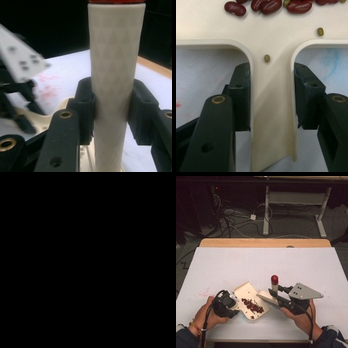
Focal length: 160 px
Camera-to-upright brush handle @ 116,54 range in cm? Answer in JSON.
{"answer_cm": 7.0}
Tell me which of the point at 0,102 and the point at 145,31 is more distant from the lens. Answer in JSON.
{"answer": "point at 145,31"}
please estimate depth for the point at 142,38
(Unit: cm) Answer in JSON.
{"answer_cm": 138.2}
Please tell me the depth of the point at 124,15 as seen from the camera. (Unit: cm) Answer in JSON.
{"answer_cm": 6.2}
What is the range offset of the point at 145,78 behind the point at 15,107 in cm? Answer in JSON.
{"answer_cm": 19.2}
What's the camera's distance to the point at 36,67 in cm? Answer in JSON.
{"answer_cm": 21.5}
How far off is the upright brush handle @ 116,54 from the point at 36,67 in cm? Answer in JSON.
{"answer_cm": 16.6}
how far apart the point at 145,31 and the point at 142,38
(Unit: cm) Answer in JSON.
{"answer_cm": 6.8}
